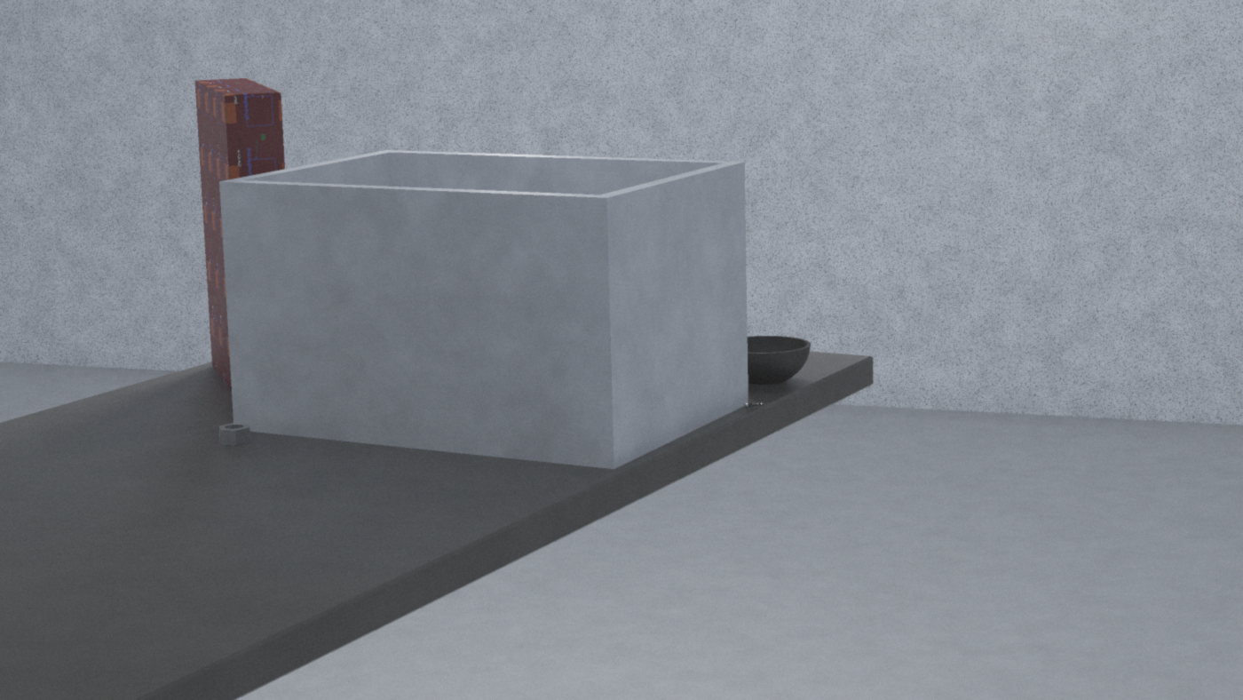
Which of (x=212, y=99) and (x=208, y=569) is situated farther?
(x=212, y=99)

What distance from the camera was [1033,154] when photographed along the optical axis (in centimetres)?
502.4

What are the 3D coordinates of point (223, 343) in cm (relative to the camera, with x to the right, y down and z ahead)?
(-38.5, -0.6, 218.4)

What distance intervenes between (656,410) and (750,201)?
3415 millimetres

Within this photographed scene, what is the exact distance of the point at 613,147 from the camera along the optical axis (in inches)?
210.74

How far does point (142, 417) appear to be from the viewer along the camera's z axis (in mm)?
2054

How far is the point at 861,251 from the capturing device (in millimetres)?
5198

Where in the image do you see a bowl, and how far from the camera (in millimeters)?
(775,358), 2100 millimeters

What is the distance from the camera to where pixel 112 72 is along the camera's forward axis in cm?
577.2

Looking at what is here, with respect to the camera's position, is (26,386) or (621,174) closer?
(621,174)

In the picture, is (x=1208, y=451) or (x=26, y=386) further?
(x=26, y=386)

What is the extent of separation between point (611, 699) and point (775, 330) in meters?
2.064

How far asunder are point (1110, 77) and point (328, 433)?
3.331m

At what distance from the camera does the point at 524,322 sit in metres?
1.838

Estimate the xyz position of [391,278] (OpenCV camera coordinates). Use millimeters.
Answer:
(-192, -60, 1890)

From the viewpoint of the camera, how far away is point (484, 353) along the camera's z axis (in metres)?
1.861

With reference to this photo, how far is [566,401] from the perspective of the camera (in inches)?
72.15

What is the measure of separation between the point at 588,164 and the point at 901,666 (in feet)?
5.296
